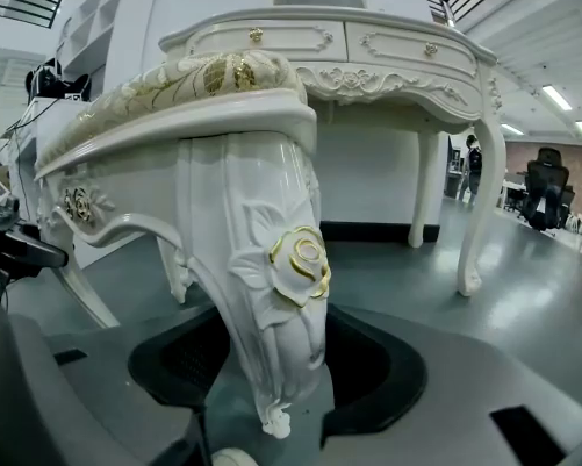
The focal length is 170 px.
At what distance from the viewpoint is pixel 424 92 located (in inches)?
10.96

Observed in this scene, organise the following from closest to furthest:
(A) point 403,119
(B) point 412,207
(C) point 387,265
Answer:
(A) point 403,119 < (C) point 387,265 < (B) point 412,207

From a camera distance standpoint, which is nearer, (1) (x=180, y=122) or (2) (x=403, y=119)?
(1) (x=180, y=122)

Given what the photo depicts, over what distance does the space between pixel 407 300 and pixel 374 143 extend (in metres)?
0.622

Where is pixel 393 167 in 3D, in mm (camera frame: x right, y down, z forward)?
(464, -284, 699)

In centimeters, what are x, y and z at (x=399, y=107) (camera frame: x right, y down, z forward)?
(30.2, -33.5, 37.0)

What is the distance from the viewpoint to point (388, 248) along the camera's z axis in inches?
29.81

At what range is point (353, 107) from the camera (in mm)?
388

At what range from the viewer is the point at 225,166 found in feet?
0.204

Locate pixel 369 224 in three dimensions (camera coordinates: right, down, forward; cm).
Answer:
(38.3, -3.5, 81.4)

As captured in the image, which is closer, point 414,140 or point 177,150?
point 177,150

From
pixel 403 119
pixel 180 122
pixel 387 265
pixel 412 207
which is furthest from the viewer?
pixel 412 207

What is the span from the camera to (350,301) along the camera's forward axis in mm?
470

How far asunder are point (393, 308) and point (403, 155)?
0.641m

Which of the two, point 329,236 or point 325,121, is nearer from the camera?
point 325,121

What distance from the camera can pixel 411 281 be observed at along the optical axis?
52.8cm

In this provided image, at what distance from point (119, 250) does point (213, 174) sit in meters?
1.047

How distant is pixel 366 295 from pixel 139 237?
1174 millimetres

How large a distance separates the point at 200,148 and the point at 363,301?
523 mm

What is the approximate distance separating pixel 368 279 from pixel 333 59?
24.68 inches

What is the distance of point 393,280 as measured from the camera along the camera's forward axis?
1.785ft

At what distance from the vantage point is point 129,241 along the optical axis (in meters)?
0.772

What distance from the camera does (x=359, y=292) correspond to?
1.655 feet
